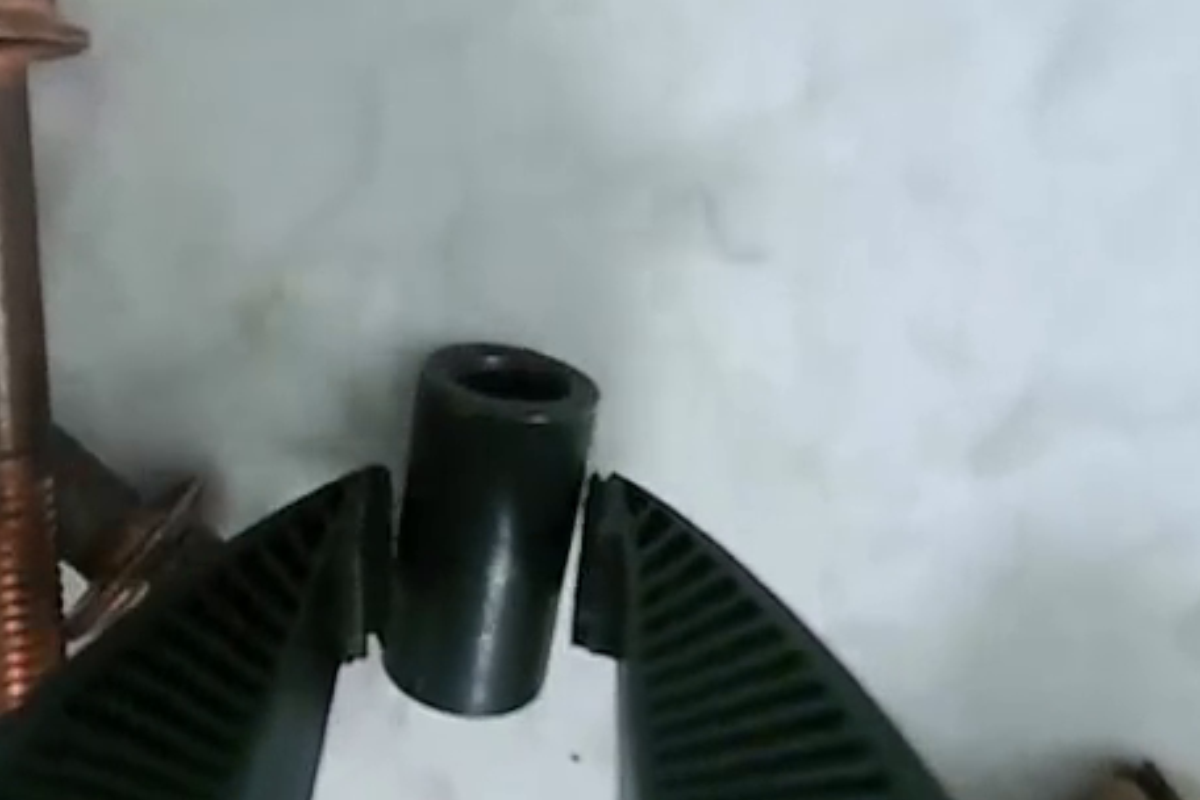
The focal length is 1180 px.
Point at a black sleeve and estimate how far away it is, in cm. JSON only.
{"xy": [493, 472], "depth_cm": 11.9}
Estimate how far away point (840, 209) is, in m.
0.124
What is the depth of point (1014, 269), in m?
0.126
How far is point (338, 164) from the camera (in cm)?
12.1
